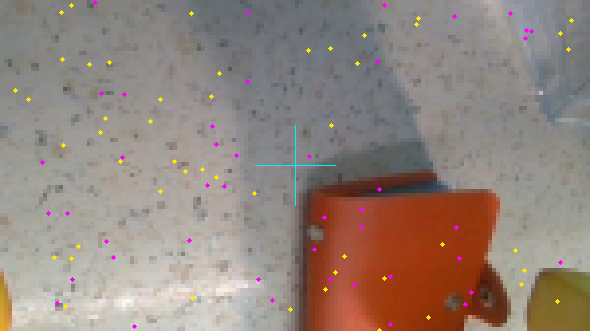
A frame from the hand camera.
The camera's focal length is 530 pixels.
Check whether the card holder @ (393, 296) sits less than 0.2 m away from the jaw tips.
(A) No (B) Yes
B
